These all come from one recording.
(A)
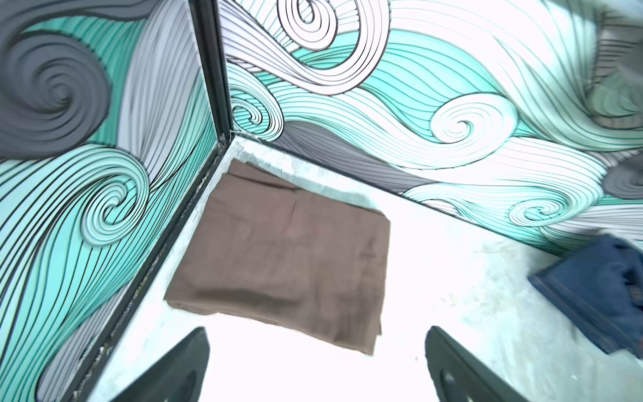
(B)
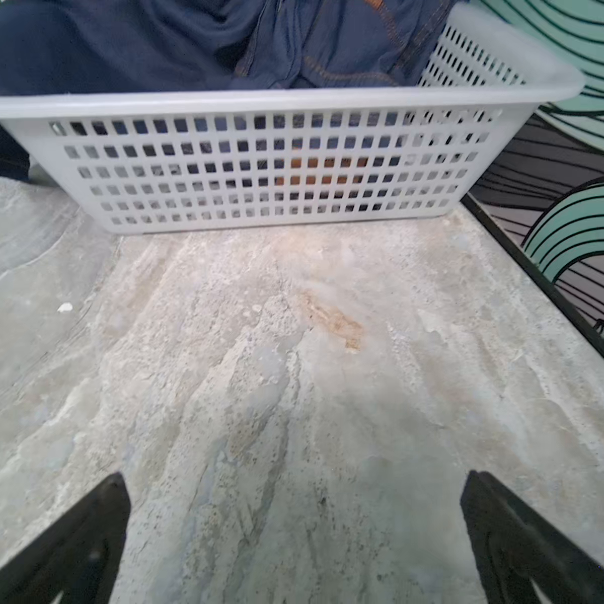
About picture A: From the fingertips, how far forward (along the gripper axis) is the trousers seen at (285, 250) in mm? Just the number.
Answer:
264
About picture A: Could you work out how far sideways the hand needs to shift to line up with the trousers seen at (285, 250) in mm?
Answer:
52 to the left
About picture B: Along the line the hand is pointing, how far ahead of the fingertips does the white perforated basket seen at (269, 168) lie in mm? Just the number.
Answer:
163
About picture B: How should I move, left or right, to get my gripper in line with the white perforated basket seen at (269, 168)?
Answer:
left
